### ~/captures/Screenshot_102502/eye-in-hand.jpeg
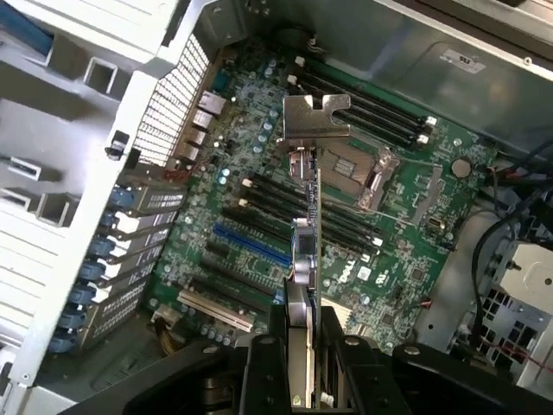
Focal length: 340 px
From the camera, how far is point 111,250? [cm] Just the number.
26

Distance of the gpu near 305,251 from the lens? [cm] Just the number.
14

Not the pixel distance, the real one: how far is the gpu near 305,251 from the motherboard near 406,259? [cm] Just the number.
26

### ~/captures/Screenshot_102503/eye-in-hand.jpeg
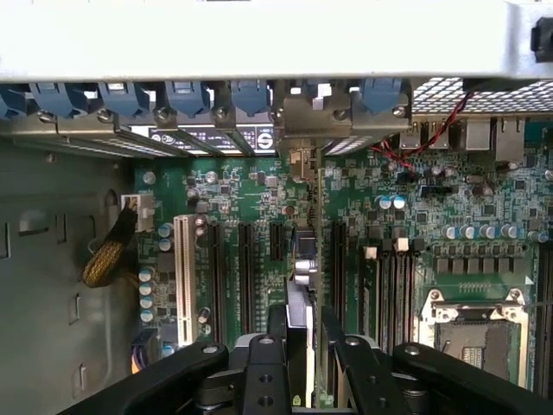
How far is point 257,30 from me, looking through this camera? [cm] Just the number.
7

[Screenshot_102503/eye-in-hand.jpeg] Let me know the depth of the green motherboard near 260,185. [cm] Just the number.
23

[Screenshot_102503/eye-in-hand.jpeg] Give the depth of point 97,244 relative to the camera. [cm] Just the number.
19

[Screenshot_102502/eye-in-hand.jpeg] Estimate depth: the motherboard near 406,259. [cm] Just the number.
36

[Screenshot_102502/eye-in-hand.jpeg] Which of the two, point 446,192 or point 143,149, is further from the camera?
point 446,192

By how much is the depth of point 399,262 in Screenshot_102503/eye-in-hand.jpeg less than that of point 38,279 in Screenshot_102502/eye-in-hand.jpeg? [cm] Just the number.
17

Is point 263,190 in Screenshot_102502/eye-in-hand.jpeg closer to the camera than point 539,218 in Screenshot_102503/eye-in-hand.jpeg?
No.

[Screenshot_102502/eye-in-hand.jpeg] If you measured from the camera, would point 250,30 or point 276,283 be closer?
point 250,30

